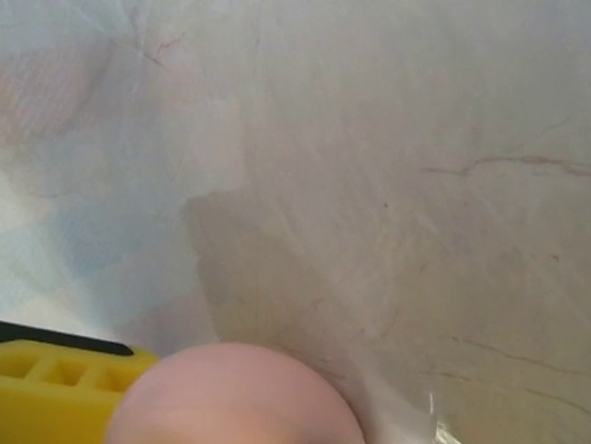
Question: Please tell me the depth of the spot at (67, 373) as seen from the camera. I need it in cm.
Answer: 12.6 centimeters from the camera.

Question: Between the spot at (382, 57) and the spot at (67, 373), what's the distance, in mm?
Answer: About 96 millimeters apart.

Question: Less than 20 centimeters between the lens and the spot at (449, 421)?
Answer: Yes

